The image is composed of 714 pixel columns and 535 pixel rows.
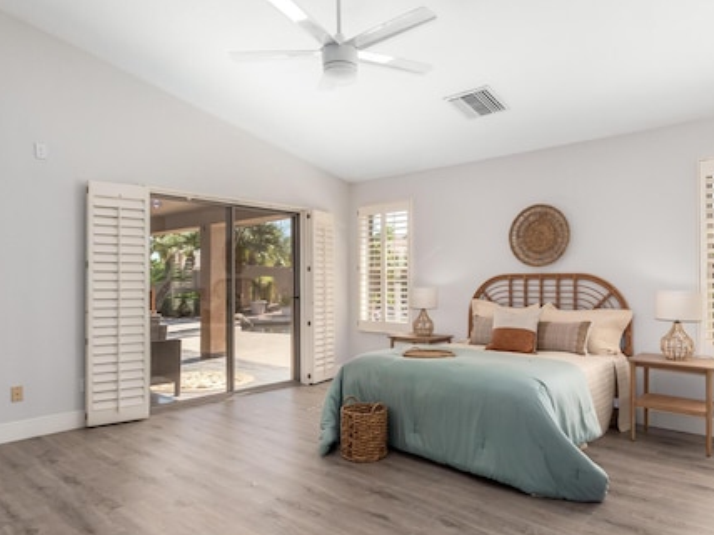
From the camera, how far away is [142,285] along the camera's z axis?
4869mm

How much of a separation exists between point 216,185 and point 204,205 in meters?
0.25

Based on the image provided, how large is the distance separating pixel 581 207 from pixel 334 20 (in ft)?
9.46

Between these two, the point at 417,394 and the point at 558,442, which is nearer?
the point at 558,442

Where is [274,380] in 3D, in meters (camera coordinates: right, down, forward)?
(-0.96, 1.33, 6.21)

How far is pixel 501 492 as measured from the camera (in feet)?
10.2

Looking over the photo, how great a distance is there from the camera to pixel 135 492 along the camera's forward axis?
126 inches

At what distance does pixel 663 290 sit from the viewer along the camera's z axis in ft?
13.6

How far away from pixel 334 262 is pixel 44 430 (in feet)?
11.5

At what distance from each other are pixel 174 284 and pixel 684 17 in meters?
4.71

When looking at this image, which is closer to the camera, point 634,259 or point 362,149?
point 634,259

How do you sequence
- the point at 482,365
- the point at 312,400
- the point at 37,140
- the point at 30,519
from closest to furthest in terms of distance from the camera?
the point at 30,519, the point at 482,365, the point at 37,140, the point at 312,400

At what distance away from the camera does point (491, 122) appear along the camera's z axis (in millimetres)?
4748

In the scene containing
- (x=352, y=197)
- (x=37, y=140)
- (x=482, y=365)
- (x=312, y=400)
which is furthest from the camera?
(x=352, y=197)

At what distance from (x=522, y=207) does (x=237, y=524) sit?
13.0 ft

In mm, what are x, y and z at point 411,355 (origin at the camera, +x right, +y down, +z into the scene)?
(435, 695, 4096)

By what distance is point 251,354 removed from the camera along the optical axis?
5.93 m

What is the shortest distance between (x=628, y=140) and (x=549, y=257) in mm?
1275

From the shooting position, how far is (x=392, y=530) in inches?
105

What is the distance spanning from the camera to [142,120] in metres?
5.05

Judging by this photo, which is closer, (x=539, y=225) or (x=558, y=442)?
(x=558, y=442)

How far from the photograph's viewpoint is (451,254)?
5928mm

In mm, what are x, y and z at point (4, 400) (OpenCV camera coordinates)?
(-2797, 1057, 4281)
